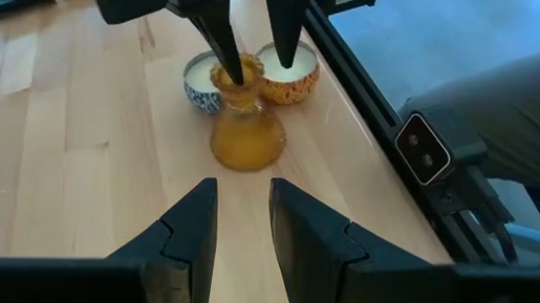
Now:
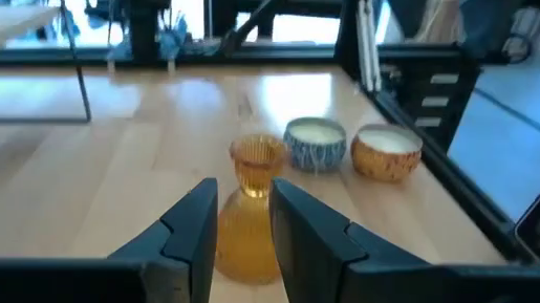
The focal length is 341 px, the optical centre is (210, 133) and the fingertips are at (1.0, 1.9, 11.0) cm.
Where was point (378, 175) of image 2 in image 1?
[280, 102]
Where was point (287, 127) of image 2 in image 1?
[185, 74]
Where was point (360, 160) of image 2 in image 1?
[262, 90]
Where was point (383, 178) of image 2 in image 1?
[285, 103]
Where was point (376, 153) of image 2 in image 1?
[274, 84]
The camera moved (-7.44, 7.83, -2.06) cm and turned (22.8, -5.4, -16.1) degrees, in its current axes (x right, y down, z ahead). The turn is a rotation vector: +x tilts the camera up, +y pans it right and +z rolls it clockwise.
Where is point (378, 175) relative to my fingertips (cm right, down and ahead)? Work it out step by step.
In image 1: (280, 102)
Lens distortion: small
Corrected for the turn = (280, 102) rotated by (-22.8, 5.4, 16.1) degrees = (306, 268)
Parallax in y = 268 − 175 = 93 px
Pixels from centre = 268 − 133 = 135 px
Depth = (focal length × move down − pixels from centre × move ahead) / parallax = (341 × 7.83 − 135 × (-2.06)) / 93 = (2670.03 − (-278.1)) / 93 = 2948.13 / 93 = 31.7 cm
Right of the camera = (x − centre x) × depth / focal length = (378 − 210) × 31.7 / 341 = 15.6 cm
Down from the camera = (y − centre y) × depth / focal length = (175 − 133) × 31.7 / 341 = 3.9 cm
Offset = (right, down, depth) − fingertips = (15.6, 3.9, 31.7) − (1.0, 1.9, 11.0) = (14.6, 2.0, 20.7) cm
Between the fingers? no
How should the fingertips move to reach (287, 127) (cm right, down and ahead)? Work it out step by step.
In image 1: (185, 74)
Lens distortion: small
Corrected for the turn = (185, 74) rotated by (-22.8, 5.4, 16.1) degrees = (215, 210)
Parallax in y = 210 − 127 = 83 px
Pixels from centre = 210 − 133 = 77 px
Depth = (focal length × move down − pixels from centre × move ahead) / parallax = (341 × 7.83 − 77 × (-2.06)) / 83 = (2670.03 − (-158.62)) / 83 = 2828.65 / 83 = 34.1 cm
Right of the camera = (x − centre x) × depth / focal length = (287 − 210) × 34.1 / 341 = 7.7 cm
Down from the camera = (y − centre y) × depth / focal length = (127 − 133) × 34.1 / 341 = -0.6 cm
Offset = (right, down, depth) − fingertips = (7.7, -0.6, 34.1) − (1.0, 1.9, 11.0) = (6.7, -2.5, 23.1) cm
Between the fingers? no
